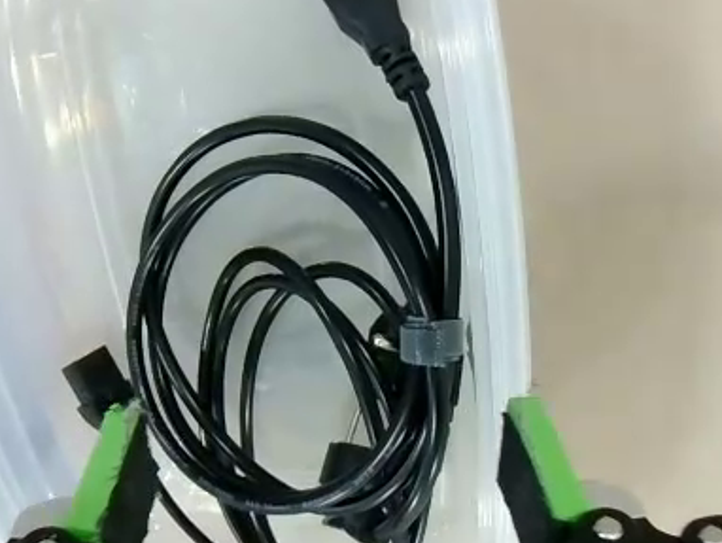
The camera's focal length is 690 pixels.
depth from camera for the point at (205,57)
=> About 9.9 inches
At what distance from the camera does the point at (694,70) appear?
=> About 9.3 inches
What's the range from the camera to the point at (337,432)?
=> About 12.1 inches
Depth comparison between the point at (397,42) and the point at (545,385): which is farther?
=> The point at (545,385)
How far back from the lens is the point at (721,352)?
=> About 11.0 inches
Depth of the point at (360,209) from the viewer?
=> About 8.9 inches
